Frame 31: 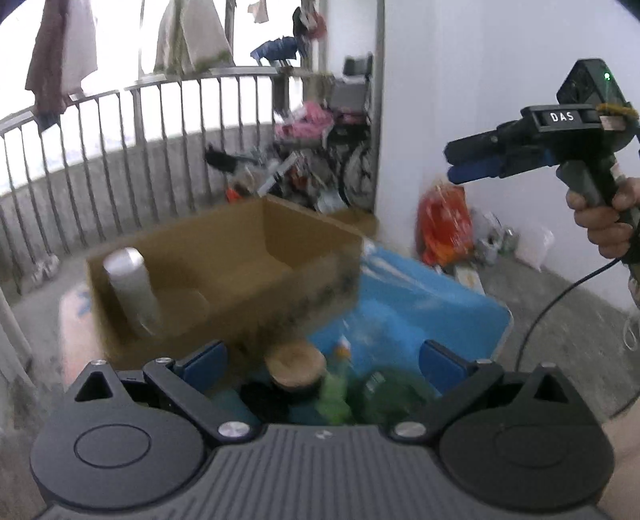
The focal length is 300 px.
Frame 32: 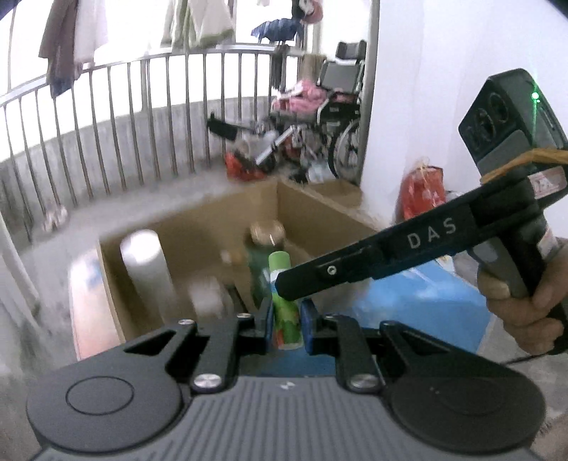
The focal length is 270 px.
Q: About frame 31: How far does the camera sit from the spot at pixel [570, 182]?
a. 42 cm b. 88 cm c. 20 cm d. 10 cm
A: c
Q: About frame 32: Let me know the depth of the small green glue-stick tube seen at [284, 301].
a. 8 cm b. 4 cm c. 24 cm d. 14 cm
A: d
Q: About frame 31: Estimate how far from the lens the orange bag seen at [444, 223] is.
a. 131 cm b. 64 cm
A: a
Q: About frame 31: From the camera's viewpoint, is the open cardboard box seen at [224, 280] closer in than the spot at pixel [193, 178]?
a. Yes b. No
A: a
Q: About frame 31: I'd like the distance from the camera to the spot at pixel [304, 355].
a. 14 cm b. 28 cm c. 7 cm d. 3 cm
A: b
